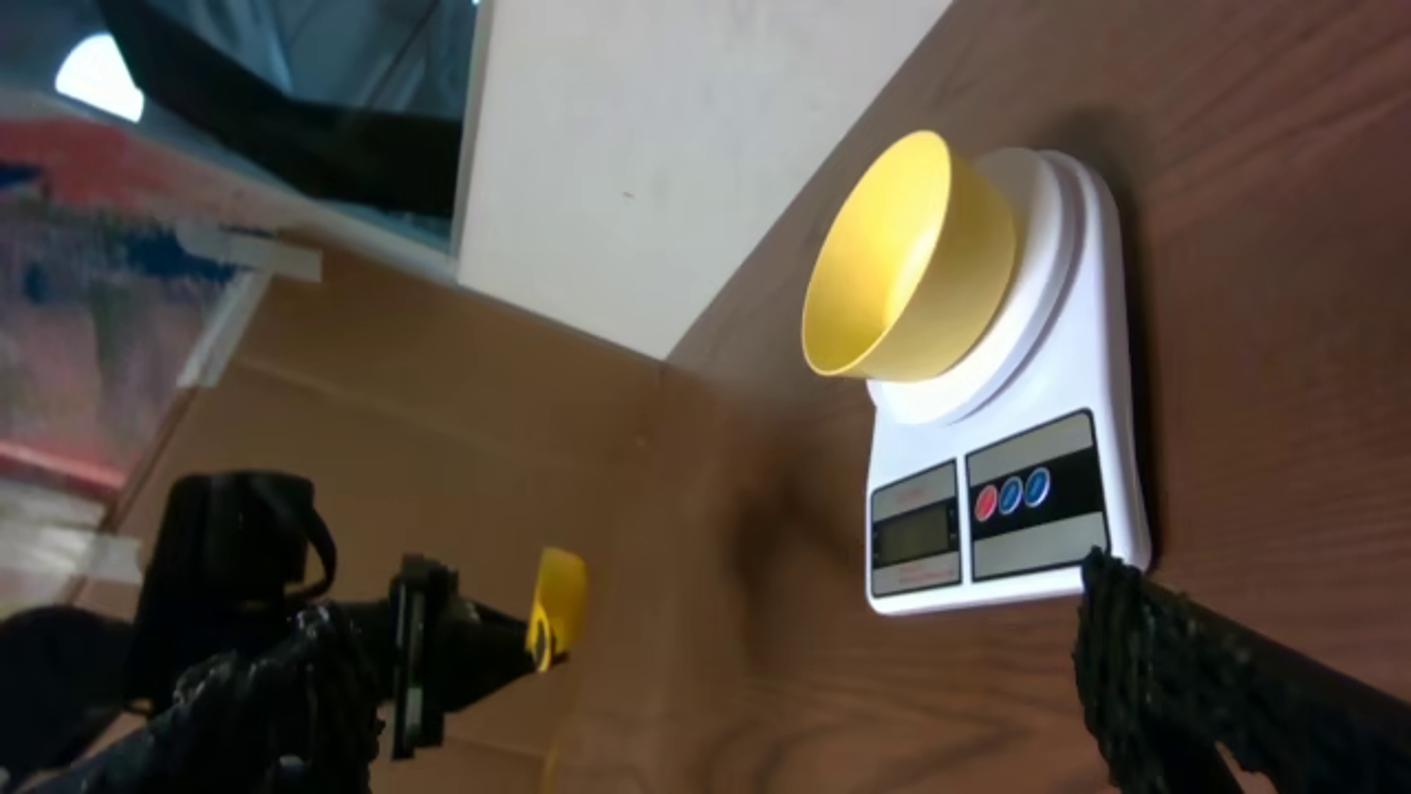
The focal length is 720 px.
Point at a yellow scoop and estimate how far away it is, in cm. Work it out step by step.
Pixel: (942, 276)
Edges: (860, 376), (965, 165)
Size in pixels = √((965 − 860)² + (376 − 165)²) = 236 px
True size ≈ 9.5 cm
Depth = focal length × true size / size in pixels = 720 × 9.5 / 236 = 29.0 cm
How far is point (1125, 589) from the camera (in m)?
0.083
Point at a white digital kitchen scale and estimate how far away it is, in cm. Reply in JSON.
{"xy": [1002, 473], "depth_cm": 29.0}
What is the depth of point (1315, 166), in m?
0.230
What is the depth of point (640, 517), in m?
0.941
